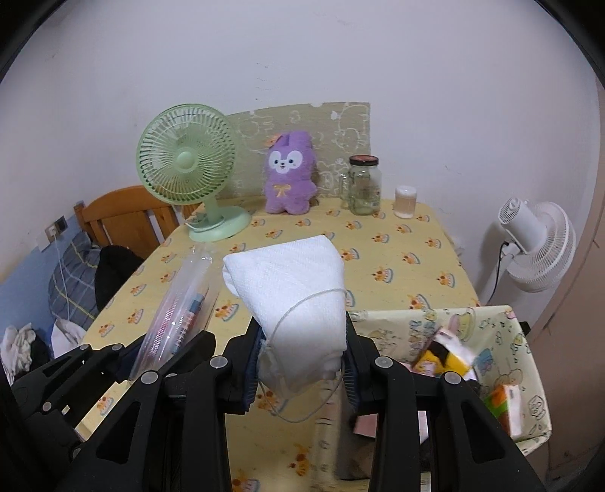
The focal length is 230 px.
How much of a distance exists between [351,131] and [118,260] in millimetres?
940

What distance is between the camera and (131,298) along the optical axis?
0.384 meters

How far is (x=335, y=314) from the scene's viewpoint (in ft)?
0.295

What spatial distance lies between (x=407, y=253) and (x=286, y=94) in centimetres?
50.2

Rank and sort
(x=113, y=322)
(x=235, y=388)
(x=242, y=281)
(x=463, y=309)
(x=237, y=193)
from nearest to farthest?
(x=235, y=388)
(x=242, y=281)
(x=463, y=309)
(x=113, y=322)
(x=237, y=193)

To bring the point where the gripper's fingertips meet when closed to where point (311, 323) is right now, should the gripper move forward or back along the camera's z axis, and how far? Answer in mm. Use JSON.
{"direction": "back", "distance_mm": 46}

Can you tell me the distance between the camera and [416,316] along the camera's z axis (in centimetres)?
18.6

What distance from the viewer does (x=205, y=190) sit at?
1.485 ft

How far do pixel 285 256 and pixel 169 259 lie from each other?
47.4 cm

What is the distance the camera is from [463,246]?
26.01 inches

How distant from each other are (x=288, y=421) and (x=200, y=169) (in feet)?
1.446

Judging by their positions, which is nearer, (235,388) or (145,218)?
(235,388)

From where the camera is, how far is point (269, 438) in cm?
18.9

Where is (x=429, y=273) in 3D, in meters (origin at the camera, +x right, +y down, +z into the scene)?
(0.226, 0.025, 0.364)

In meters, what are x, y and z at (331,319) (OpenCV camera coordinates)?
(0.012, 0.023, 0.087)

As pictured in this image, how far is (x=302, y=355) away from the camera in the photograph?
80mm

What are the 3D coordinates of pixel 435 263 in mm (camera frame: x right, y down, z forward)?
(251, 7, 384)

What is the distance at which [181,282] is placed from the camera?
0.125 metres

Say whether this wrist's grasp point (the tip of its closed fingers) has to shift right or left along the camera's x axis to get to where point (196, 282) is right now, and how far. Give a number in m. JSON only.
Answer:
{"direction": "left", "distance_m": 0.064}

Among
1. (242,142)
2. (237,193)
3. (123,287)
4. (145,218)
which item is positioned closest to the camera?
(123,287)

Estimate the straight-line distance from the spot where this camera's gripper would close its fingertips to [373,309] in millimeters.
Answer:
221

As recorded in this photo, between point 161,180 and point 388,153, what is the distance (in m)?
0.561

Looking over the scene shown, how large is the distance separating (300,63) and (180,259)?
578mm

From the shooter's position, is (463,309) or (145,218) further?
(145,218)

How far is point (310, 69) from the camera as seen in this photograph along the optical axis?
17.91 inches

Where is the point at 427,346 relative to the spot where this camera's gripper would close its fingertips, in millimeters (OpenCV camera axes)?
(119, 45, 57)

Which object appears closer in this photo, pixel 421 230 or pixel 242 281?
pixel 242 281
